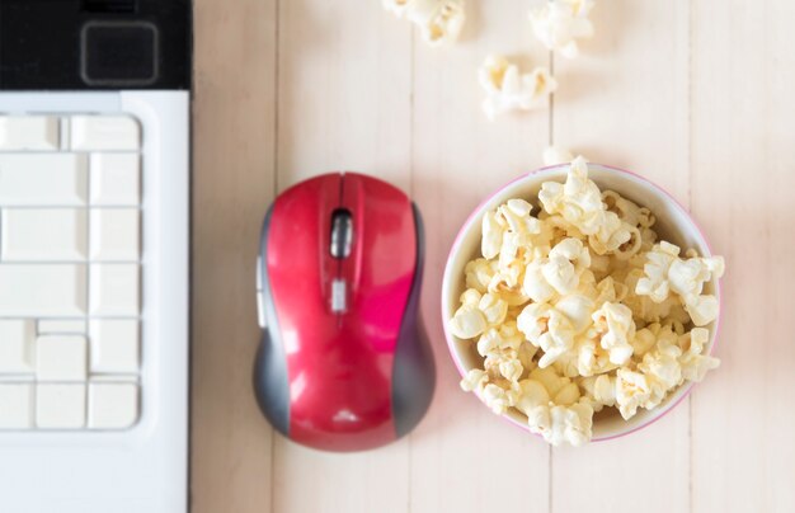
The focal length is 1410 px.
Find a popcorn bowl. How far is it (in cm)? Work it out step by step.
Position in the image: (528, 189)
Edges: (442, 283), (709, 255)
Apparent span = √((709 - 442)² + (283 - 255)²) = 268 px
Physical span ≈ 9.8 cm
Depth = focal length · physical span / apparent span = 1410 · 9.8 / 268 = 51.6 cm
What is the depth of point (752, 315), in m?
0.566
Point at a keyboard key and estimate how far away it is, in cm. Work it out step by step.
Position in the image: (104, 133)
Edges: (71, 132), (140, 133)
Apparent span = √((140 - 71)² + (133 - 132)²) = 69 px
Physical span ≈ 2.5 cm
Depth = focal length · physical span / apparent span = 1410 · 2.5 / 69 = 51.1 cm
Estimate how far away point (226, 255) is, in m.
0.561
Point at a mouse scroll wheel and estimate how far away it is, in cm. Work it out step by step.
Position in the image: (342, 234)
Edges: (340, 257), (342, 210)
Apparent span = √((342 - 340)² + (257 - 210)²) = 47 px
Physical span ≈ 1.7 cm
Depth = focal length · physical span / apparent span = 1410 · 1.7 / 47 = 51.0 cm
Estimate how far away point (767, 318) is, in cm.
56.6
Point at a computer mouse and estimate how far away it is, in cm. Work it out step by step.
Position in the image: (343, 315)
Edges: (340, 173), (346, 450)
Apparent span = √((346 - 340)² + (450 - 173)²) = 277 px
Physical span ≈ 10.2 cm
Depth = focal length · physical span / apparent span = 1410 · 10.2 / 277 = 51.9 cm
